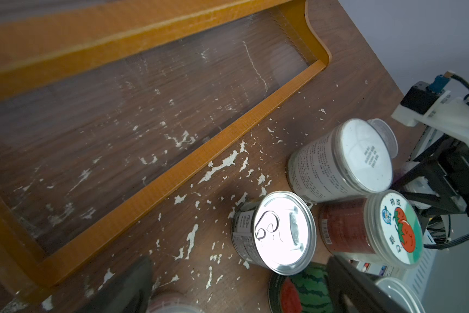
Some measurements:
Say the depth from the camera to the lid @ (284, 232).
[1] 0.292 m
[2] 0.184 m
2
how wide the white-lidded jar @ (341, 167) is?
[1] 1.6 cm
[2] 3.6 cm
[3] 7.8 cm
3
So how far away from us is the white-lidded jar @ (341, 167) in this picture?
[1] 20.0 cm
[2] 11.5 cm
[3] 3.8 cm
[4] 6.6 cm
1
